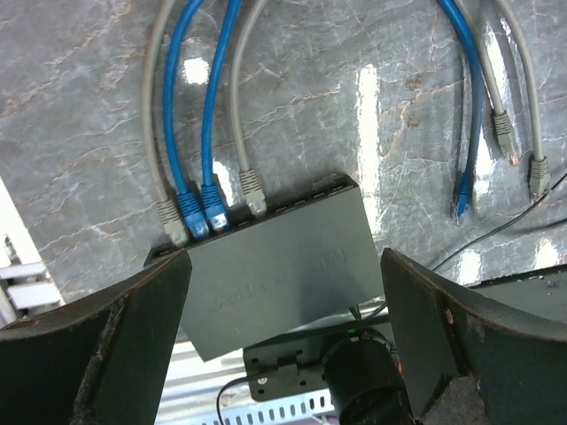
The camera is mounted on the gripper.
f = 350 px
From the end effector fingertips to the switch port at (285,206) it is 0.106 metres.
